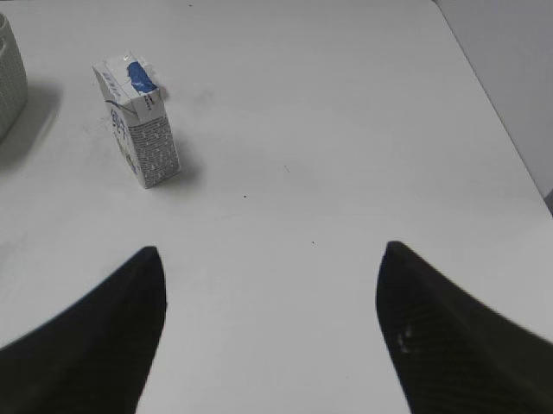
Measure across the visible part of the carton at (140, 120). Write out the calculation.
True size ~ 11.5 cm
Endpoints: (120, 57), (160, 182)
Size in the image = sqrt((160 - 120)**2 + (182 - 57)**2) = 131 px
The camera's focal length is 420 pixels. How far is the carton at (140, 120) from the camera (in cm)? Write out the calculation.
Depth = focal length * true size / size in the image = 420 * 11.5 / 131 = 36.9 cm
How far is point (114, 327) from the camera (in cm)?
8.6
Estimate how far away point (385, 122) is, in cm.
46.4
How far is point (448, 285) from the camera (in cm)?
9.4
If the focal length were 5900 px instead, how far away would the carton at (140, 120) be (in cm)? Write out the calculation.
Depth = focal length * true size / size in the image = 5900 * 11.5 / 131 = 517.9 cm
